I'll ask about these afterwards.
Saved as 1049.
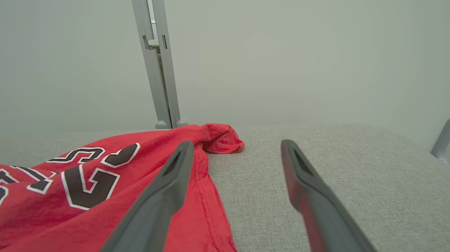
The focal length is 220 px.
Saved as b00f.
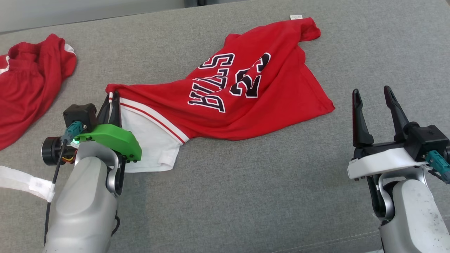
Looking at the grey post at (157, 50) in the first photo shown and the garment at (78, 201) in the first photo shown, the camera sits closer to the garment.
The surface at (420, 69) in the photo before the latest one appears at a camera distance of 0.637 m.
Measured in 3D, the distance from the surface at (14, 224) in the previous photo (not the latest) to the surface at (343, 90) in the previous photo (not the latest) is 0.765 m.
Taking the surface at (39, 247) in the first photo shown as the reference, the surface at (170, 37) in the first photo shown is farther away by 0.429 m.
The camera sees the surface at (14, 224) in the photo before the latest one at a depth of 0.185 m.
